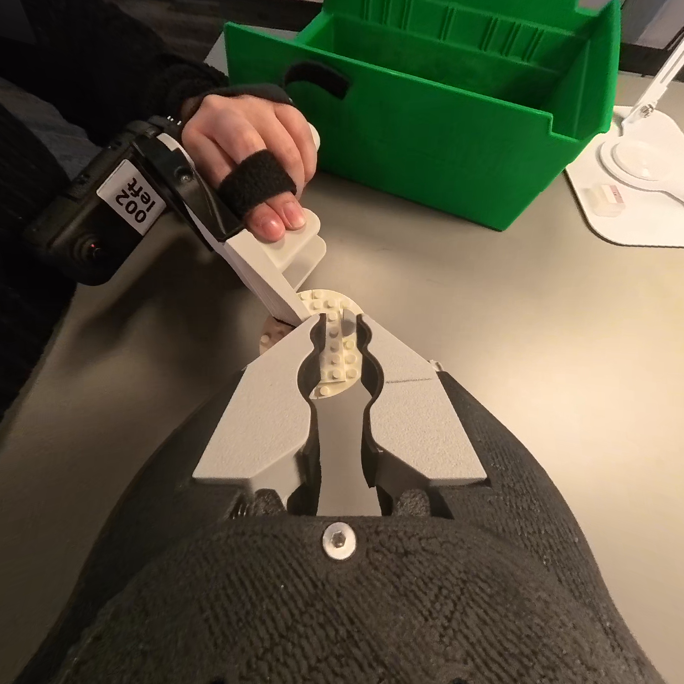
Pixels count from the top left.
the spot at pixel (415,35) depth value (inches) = 12.8
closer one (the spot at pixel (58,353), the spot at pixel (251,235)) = spot at pixel (251,235)
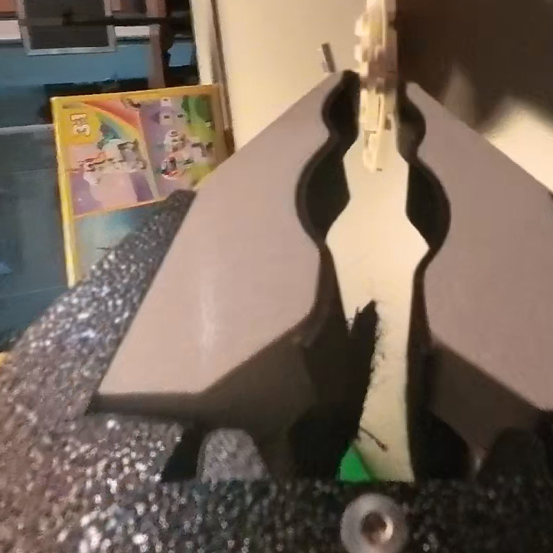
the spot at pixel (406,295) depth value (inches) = 8.0
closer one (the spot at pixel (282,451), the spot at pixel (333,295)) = spot at pixel (333,295)
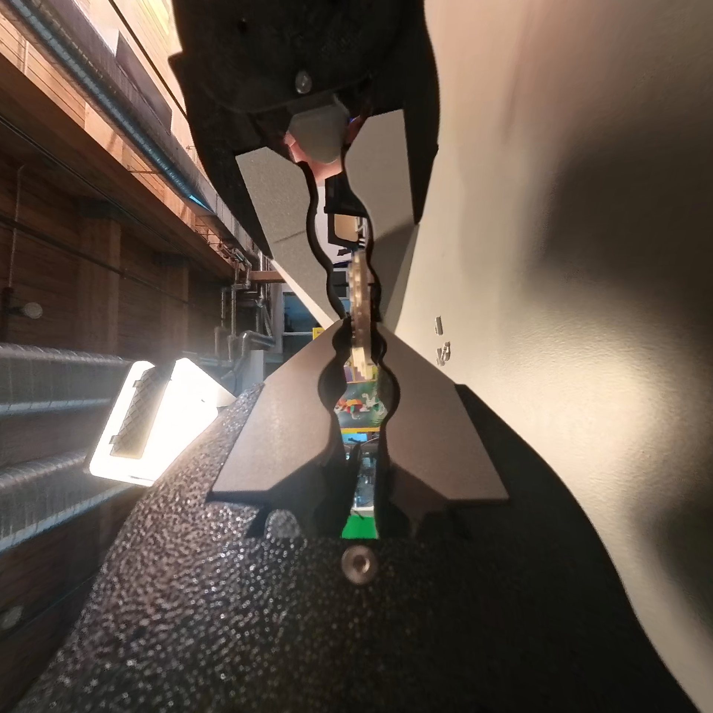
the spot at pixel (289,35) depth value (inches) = 3.8
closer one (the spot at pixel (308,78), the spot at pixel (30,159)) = spot at pixel (308,78)
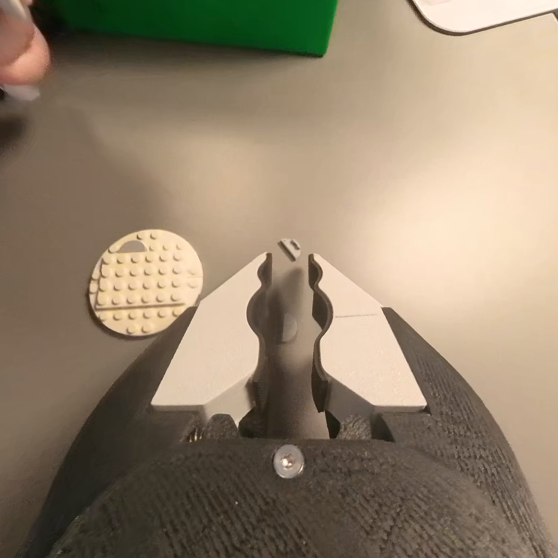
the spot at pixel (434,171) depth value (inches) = 7.0
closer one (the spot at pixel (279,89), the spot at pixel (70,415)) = spot at pixel (70,415)
